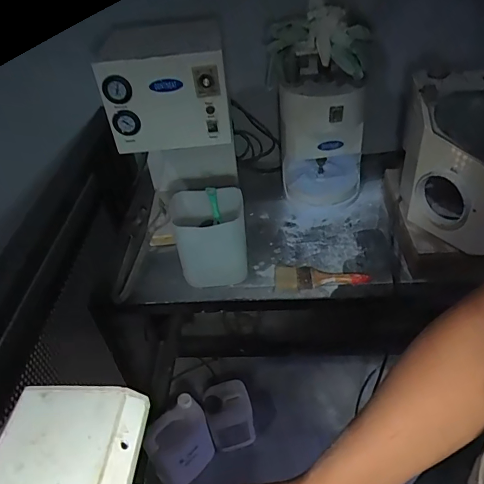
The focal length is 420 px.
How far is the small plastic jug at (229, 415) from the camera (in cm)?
132.6
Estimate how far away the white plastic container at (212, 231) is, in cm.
90.4
